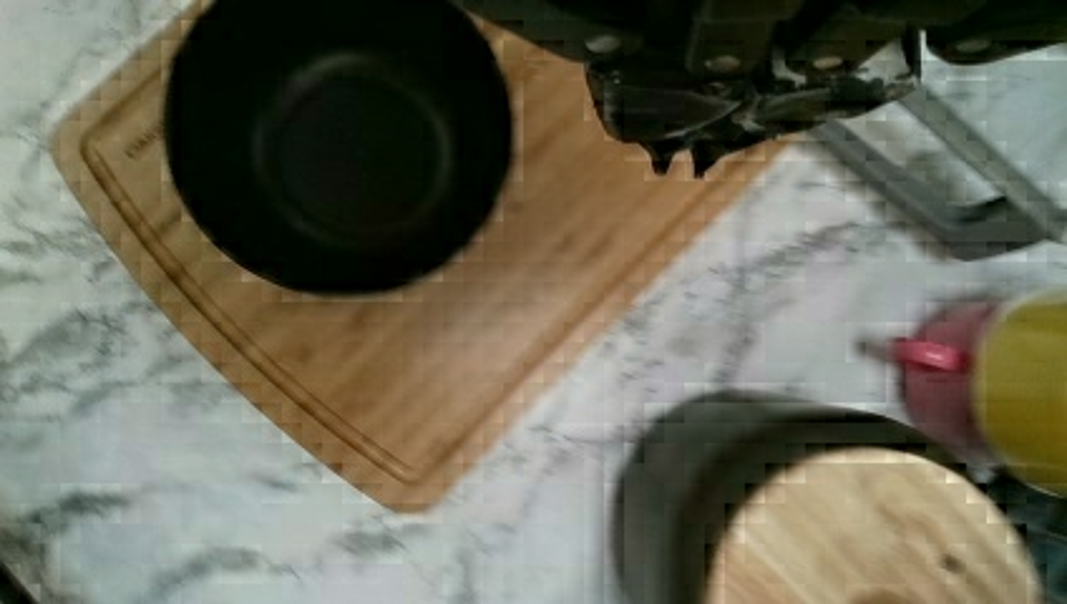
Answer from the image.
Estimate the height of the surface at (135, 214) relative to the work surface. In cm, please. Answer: 1.9 centimeters
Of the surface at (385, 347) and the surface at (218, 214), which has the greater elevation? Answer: The surface at (218, 214)
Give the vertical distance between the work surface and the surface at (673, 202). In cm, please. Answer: 1.9 centimeters
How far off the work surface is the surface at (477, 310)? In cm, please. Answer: 1.9 centimeters
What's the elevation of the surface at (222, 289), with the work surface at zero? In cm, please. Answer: 1.9 centimeters
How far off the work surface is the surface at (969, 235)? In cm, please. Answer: 3.1 centimeters
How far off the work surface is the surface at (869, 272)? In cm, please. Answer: 0.0 centimeters
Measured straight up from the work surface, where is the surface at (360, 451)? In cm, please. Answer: 1.7 centimeters
